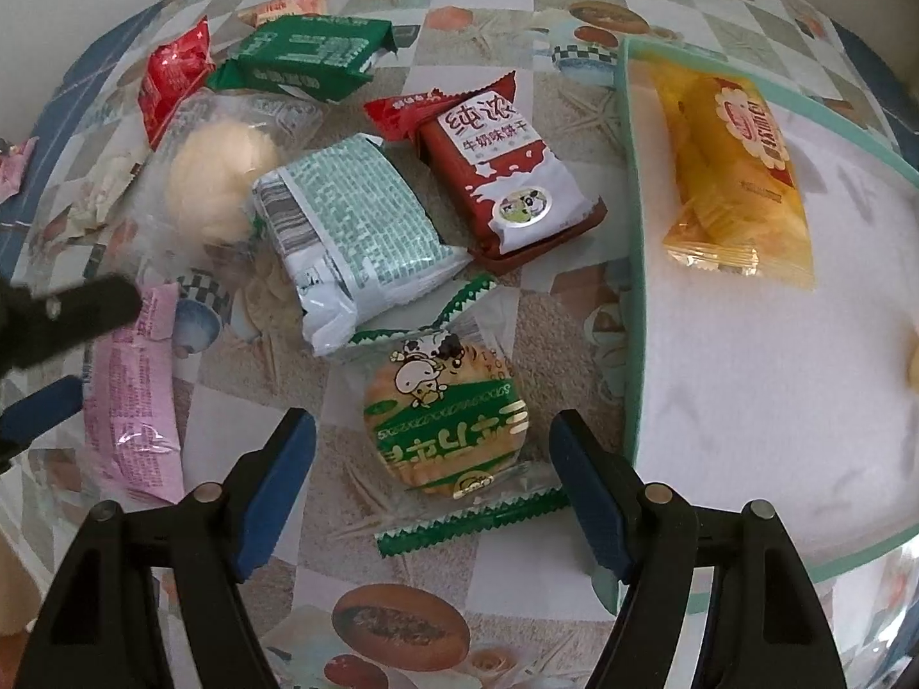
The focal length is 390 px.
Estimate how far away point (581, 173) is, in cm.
15.3
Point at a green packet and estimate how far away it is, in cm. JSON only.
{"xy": [307, 55], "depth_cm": 13.6}
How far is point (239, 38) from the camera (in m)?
0.23
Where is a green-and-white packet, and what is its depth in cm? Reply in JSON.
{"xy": [352, 228], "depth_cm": 12.4}
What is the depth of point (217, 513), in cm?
6.4
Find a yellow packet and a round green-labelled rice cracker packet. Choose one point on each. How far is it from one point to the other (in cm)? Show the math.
Yellow packet: pixel (736, 171), depth ≈ 9.7 cm
Round green-labelled rice cracker packet: pixel (444, 426), depth ≈ 11.0 cm
Gap across the image ≈ 12.8 cm
Depth gap = 11.0 − 9.7 = 1.3 cm
Straight-line distance = √(gap across the image² + depth gap²) = √(12.8² + 1.3²) = 12.9 cm
